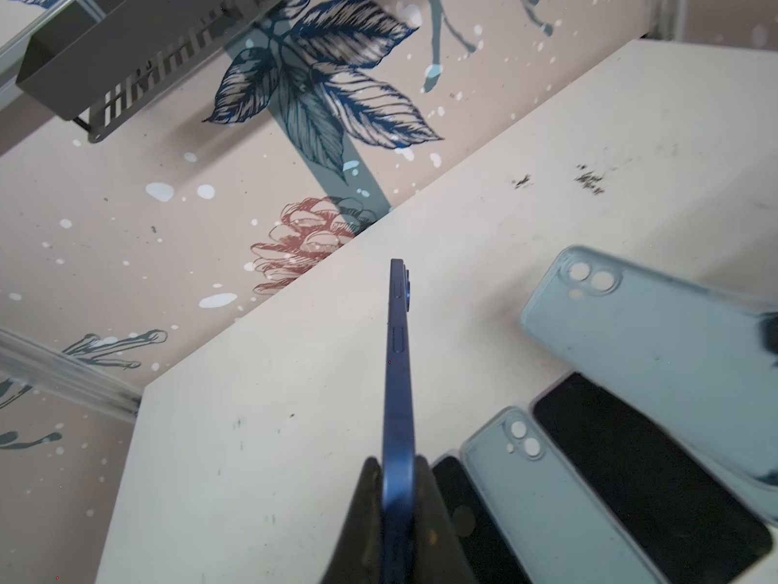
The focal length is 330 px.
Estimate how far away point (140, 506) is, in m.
0.470
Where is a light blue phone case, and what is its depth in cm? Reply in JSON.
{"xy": [572, 544], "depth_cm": 24.7}
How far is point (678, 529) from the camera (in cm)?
22.6
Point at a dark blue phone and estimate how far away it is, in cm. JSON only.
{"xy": [397, 420], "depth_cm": 8.6}
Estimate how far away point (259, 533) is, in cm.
36.6
